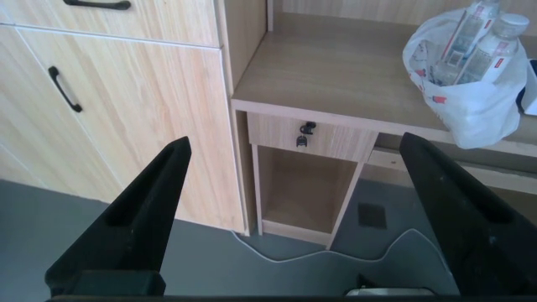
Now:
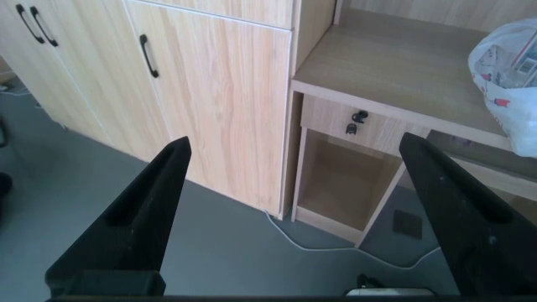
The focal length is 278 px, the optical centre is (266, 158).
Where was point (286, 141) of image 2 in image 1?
[238, 160]
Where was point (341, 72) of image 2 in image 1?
[282, 83]
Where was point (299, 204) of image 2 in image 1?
[263, 217]
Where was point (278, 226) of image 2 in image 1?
[246, 243]
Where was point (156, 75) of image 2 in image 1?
[79, 109]
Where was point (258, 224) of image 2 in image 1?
[225, 245]
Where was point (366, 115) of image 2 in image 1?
[314, 125]
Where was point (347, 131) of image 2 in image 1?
[298, 143]
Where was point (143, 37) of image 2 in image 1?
[52, 69]
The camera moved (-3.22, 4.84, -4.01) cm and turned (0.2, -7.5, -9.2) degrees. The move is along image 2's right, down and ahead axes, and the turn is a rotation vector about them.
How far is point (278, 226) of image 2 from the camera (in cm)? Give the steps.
Match in image 1: (246, 243)
Lens distortion: small
Without the rotation = (246, 243) rotated by (-0.2, 7.5, 9.2) degrees = (269, 242)
Parallax in y = 242 - 226 = 16 px
Pixels from centre = 242 - 158 = 84 px
Depth = (focal length * move down - pixels from centre * move ahead) / parallax = (278 * 4.84 - 84 * (-4.01)) / 16 = (1345.52 - (-336.84)) / 16 = 1682.36 / 16 = 105.1 cm
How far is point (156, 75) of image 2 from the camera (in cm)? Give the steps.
Match in image 1: (79, 109)
Lens distortion: small
Without the rotation = (79, 109) rotated by (-0.2, 7.5, 9.2) degrees = (137, 89)
Parallax in x = 137 - 156 = -19 px
Pixels from centre = 137 - 266 = -129 px
Depth = (focal length * move right - pixels from centre * move ahead) / parallax = (278 * (-3.22) - (-129) * (-4.01)) / (-19) = (-895.16 - 517.29) / (-19) = -1412.45 / (-19) = 74.3 cm
